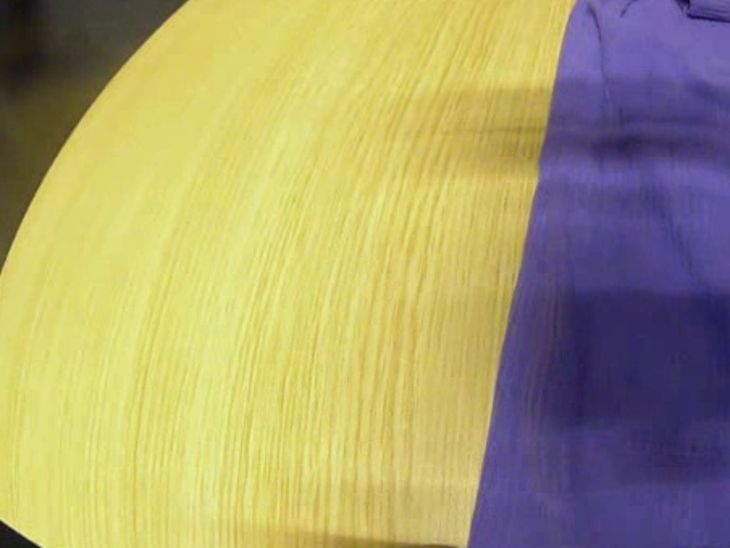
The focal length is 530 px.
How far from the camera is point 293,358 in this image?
180 millimetres

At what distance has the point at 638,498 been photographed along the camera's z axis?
11.1cm

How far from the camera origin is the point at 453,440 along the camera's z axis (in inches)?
5.66

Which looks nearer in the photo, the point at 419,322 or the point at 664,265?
the point at 664,265

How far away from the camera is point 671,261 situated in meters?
0.137

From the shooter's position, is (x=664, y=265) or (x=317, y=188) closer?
(x=664, y=265)

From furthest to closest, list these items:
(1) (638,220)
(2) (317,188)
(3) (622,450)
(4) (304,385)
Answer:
1. (2) (317,188)
2. (4) (304,385)
3. (1) (638,220)
4. (3) (622,450)

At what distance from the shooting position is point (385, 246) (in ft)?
0.598

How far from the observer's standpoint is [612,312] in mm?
139

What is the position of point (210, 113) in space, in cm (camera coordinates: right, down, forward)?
(-9.4, -10.1, 27.3)

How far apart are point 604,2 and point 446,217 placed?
15.3cm

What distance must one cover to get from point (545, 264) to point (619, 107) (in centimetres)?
7.8

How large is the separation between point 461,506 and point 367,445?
0.037 metres

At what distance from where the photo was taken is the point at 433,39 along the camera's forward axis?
0.757 ft

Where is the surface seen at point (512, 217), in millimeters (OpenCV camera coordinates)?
(48, -22, 168)

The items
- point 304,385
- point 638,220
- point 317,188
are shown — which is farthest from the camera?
point 317,188

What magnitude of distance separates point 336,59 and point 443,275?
0.517 ft

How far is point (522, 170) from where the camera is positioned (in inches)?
6.90

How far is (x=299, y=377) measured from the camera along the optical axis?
176 millimetres

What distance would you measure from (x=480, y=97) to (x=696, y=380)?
150 mm

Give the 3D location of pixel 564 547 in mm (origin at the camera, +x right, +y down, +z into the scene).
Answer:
(49, 83, 113)

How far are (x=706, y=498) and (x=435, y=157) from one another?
161 mm

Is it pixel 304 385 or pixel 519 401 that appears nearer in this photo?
pixel 519 401
